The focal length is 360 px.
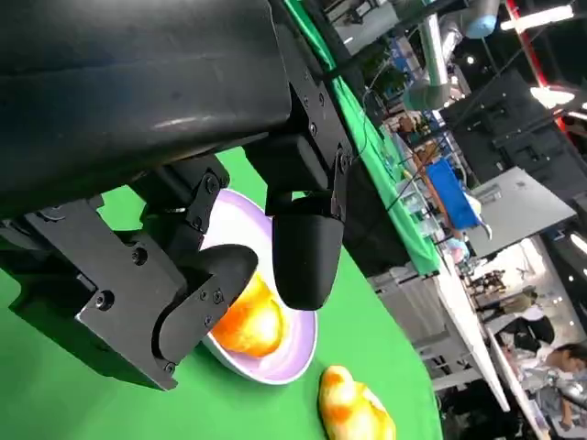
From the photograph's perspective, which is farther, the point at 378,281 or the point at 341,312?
the point at 378,281

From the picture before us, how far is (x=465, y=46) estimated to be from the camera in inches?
181.34

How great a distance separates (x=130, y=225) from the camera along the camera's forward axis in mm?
284

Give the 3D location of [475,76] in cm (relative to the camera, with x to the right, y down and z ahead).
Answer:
(228.2, -187.8, 461.8)

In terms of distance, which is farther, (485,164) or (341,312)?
(485,164)

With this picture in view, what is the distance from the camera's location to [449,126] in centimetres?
201.2

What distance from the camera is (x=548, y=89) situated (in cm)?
438.3

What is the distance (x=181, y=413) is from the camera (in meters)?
0.243

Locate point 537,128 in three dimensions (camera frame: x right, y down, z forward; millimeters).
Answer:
(1318, -515, 1976)

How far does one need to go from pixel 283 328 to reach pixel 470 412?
2.900 m

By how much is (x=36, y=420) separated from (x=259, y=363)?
0.180 m

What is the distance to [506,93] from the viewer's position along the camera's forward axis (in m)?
2.004

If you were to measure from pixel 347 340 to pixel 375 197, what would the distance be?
2.081ft

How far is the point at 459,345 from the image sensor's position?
4.513ft

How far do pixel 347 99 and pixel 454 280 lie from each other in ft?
3.298

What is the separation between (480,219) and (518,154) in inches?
46.45

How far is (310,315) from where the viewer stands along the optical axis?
41.1 cm

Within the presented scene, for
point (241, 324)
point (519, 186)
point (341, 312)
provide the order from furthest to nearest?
point (519, 186) > point (341, 312) > point (241, 324)

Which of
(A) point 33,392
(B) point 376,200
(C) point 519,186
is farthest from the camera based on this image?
(C) point 519,186

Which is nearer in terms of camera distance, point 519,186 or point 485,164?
point 519,186

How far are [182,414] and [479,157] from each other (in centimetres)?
222.7

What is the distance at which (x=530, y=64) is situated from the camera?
4389mm

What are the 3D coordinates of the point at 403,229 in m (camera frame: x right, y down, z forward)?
(0.313, 0.025, 1.084)
